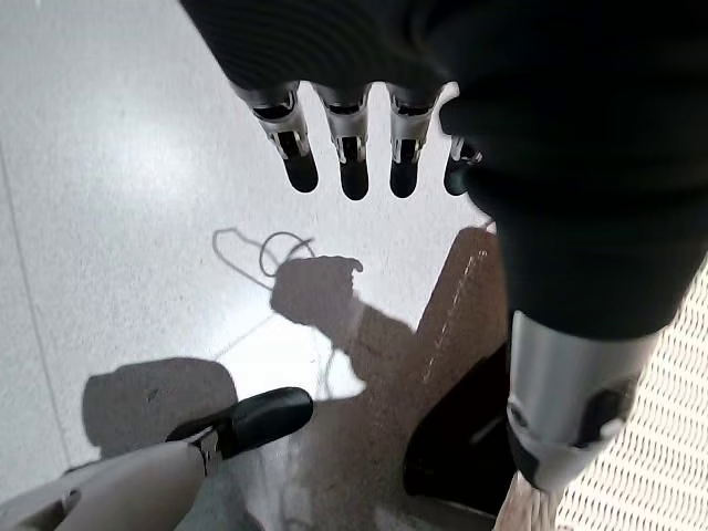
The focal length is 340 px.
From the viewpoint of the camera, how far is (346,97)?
132mm

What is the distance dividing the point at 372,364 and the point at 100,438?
37.4 cm

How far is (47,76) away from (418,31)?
71.0cm

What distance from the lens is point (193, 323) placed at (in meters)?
0.50

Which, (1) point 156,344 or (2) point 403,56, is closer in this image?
(2) point 403,56

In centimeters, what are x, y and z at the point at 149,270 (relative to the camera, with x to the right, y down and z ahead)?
(-30.2, -2.1, 49.5)

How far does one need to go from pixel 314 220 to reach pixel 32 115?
430mm

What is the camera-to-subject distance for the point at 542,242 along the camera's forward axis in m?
0.07

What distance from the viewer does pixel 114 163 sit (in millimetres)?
510

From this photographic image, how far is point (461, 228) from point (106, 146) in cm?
56.7

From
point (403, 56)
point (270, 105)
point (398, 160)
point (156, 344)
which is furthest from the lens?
point (156, 344)

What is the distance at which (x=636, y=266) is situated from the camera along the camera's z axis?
0.210 feet

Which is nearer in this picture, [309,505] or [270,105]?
[270,105]

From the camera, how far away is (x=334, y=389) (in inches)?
20.50

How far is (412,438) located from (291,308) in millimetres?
270

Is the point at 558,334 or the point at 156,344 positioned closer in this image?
the point at 558,334

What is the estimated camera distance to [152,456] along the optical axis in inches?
11.55

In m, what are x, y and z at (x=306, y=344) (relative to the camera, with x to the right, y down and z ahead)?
(-0.083, 0.090, 0.523)

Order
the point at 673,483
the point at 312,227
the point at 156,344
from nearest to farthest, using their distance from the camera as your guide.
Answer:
the point at 673,483 < the point at 156,344 < the point at 312,227

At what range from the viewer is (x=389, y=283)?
0.56m

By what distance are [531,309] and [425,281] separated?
1.631 feet

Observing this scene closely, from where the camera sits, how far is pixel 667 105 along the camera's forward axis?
0.05 metres

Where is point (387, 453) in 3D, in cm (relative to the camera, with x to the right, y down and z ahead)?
(3.9, 25.1, 51.9)
